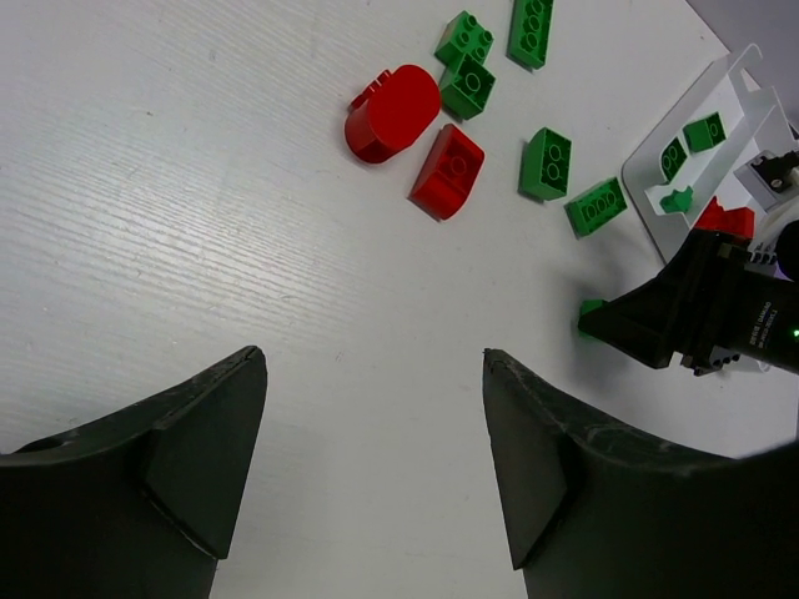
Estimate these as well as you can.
the red block at [445, 181] actual length	58 millimetres.
longest extent of the square green brick at [547, 155]	55 millimetres.
gripper opening for the red block at [445, 181]	36 millimetres.
